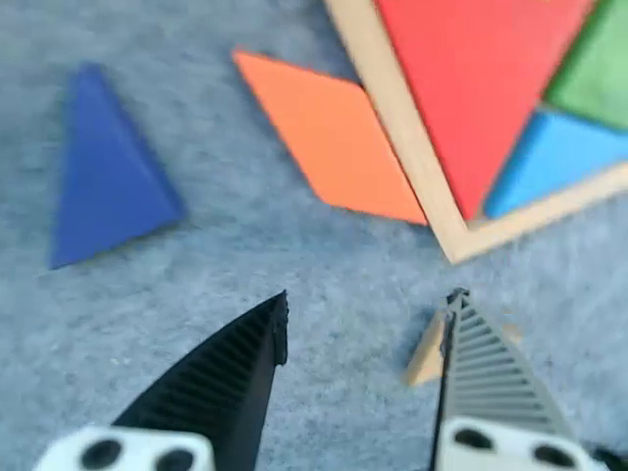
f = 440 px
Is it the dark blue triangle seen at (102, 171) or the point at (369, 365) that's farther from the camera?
I'd go with the point at (369, 365).

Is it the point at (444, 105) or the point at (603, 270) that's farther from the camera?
I'd go with the point at (603, 270).

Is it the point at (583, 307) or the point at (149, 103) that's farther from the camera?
I'd go with the point at (583, 307).

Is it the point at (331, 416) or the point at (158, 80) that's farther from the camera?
I'd go with the point at (331, 416).

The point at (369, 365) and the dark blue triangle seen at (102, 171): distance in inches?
About 4.6 in, straight-line.

